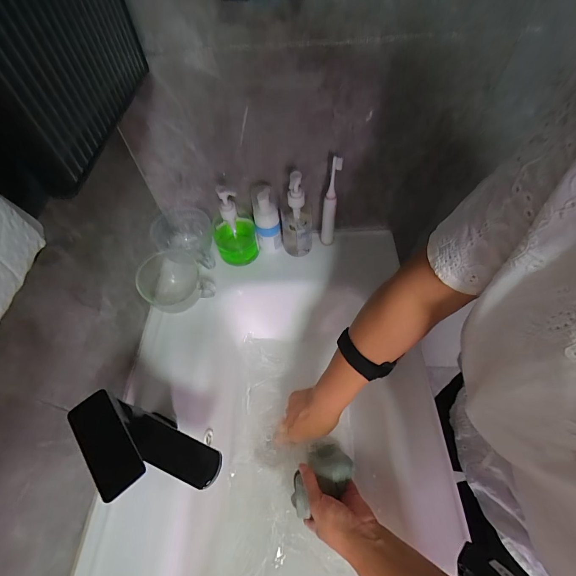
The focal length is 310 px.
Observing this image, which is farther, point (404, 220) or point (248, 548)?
point (404, 220)

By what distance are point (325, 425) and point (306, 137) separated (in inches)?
17.89

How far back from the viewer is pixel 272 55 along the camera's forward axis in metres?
0.413

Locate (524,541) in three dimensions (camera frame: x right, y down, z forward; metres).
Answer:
(0.264, 0.283, 0.343)

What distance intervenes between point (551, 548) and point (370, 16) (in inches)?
22.35

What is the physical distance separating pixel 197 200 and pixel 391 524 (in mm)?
612

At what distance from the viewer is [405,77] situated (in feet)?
1.402

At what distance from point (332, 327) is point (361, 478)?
0.264 meters

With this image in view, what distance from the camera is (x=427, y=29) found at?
38.6cm

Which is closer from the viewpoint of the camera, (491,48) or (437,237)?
(437,237)

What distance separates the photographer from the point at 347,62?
406 millimetres

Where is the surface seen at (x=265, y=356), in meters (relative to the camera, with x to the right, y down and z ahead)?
(-0.046, 0.140, 0.627)

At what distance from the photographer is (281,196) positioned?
0.599 metres

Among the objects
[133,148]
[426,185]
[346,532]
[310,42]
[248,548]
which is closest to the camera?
[346,532]

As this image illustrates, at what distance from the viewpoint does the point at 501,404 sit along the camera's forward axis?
25.7 cm

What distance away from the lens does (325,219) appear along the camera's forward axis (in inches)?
23.28

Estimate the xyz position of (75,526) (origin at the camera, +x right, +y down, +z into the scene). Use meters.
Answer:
(-0.259, 0.289, 0.373)

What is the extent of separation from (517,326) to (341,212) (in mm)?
424

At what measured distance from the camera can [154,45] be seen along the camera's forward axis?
0.389m

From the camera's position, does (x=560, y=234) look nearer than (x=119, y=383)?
Yes

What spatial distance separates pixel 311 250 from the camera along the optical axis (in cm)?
64.4

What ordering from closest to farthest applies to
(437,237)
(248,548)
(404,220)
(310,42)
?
(437,237) → (310,42) → (248,548) → (404,220)

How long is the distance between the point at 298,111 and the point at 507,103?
1.028ft
